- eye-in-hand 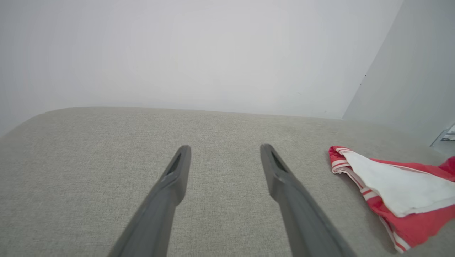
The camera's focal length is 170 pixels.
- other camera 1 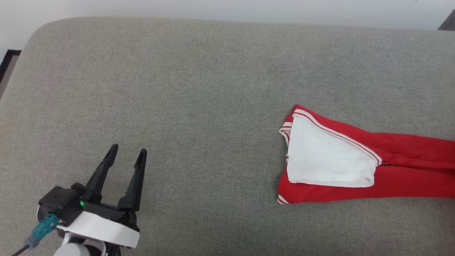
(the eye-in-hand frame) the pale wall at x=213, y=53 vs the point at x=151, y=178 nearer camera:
The point at x=151, y=178
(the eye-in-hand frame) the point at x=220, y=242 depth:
185 millimeters
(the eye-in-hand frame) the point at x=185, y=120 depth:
387 millimeters
